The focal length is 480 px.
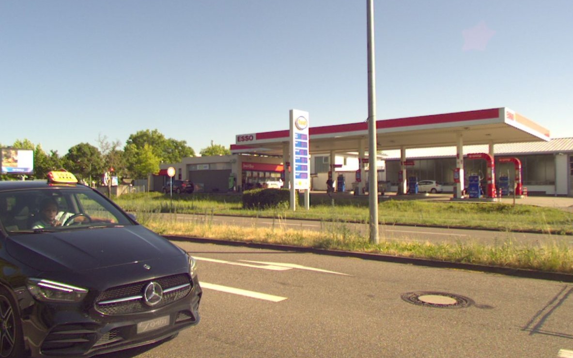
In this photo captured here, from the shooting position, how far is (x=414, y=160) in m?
59.7

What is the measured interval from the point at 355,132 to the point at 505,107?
10471mm

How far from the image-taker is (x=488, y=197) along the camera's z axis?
1413 inches

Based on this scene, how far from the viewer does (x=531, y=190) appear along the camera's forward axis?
2075 inches

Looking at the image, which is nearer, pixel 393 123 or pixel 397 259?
pixel 397 259

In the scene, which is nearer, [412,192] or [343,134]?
[343,134]

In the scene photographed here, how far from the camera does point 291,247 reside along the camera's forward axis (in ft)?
34.0

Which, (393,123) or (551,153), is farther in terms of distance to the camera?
(551,153)

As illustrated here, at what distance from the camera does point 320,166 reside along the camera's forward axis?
72.2 metres

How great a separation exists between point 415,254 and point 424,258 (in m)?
0.22

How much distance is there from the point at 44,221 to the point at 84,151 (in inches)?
2727

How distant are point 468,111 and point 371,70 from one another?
25619 mm

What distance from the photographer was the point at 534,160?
173ft

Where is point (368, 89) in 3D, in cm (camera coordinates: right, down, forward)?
(166, -178, 1005)

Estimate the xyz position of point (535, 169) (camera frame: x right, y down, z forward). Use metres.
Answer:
(25.46, -0.96, 52.49)

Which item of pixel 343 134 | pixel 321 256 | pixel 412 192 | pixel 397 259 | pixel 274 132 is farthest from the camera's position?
pixel 412 192

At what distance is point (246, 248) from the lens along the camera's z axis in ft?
35.1

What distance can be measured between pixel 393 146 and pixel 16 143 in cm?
5317

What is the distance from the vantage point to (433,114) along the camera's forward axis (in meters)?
34.7

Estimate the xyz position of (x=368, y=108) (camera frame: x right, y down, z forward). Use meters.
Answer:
(1.65, -1.41, 10.03)

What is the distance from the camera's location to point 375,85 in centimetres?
1005

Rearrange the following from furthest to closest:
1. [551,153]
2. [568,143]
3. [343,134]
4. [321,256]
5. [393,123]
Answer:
[568,143], [551,153], [343,134], [393,123], [321,256]

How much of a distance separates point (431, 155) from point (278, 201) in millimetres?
33274
